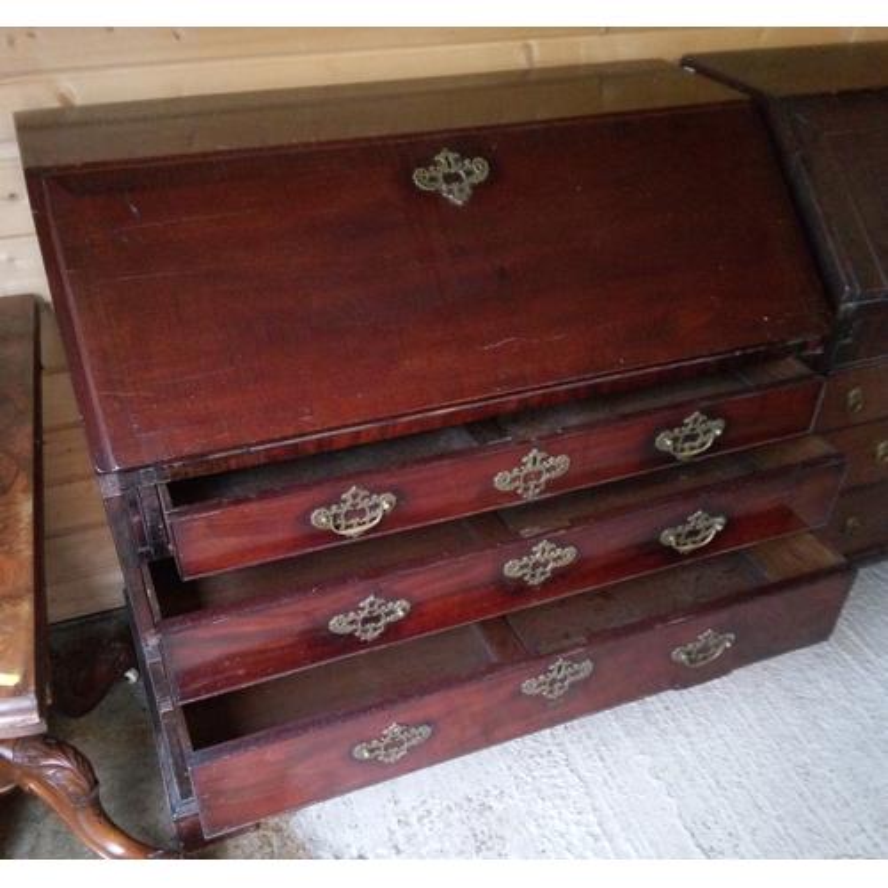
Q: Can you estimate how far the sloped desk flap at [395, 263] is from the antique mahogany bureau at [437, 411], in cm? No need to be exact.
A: 19 centimetres
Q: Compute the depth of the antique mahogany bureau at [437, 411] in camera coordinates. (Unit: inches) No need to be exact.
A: 65 inches
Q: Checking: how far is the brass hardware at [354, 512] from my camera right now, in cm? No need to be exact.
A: 164 centimetres
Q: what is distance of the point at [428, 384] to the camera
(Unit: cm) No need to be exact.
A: 165 centimetres
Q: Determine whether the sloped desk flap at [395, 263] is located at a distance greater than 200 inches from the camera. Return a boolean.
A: false
